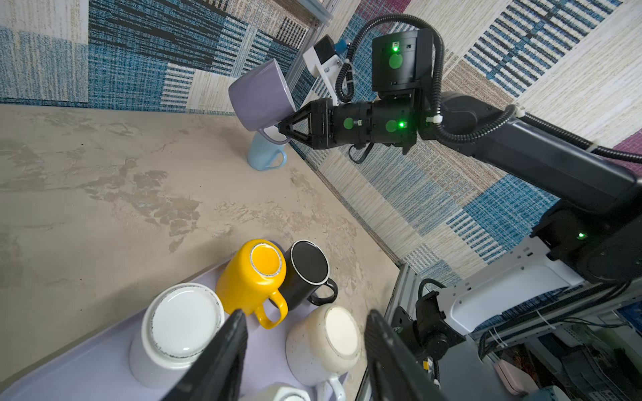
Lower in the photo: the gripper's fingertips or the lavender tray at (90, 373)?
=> In the photo, the lavender tray at (90, 373) appears lower than the gripper's fingertips.
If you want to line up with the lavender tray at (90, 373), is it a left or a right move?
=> The lavender tray at (90, 373)? left.
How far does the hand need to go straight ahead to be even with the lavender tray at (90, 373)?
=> Approximately 73 millimetres.
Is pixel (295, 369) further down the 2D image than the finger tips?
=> Yes.
